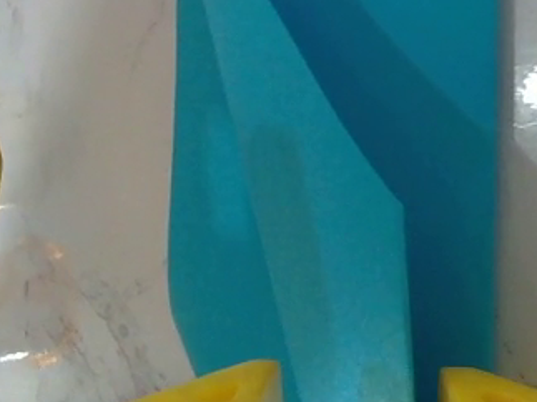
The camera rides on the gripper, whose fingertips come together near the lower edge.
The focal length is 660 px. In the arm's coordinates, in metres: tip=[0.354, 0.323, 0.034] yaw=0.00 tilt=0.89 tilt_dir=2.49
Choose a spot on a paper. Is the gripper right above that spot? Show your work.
Paper: at (336, 140)
Where the gripper would land: (401, 384)
Error right in the picture ≈ -0.010 m
Error up in the picture ≈ 0.038 m
Picture right, in the arm's axes = (cos(yaw), sin(yaw)) = (cos(0.00), sin(0.00)) = (1.000, 0.000)
Picture up, in the arm's axes = (-sin(yaw), cos(yaw)) = (0.000, 1.000)
Move = error right × picture right + error up × picture up = -0.010 × (1.000, 0.000) + 0.038 × (0.000, 1.000) = (-0.010, 0.038) m
Target = tip + move = (0.354, 0.323) + (-0.010, 0.038) = (0.344, 0.361) m
Distance to move = √((-0.010)² + 0.038²) = 0.039 m
Lined up (within 0.02 m)? 0.039 ≥ 0.02, so no
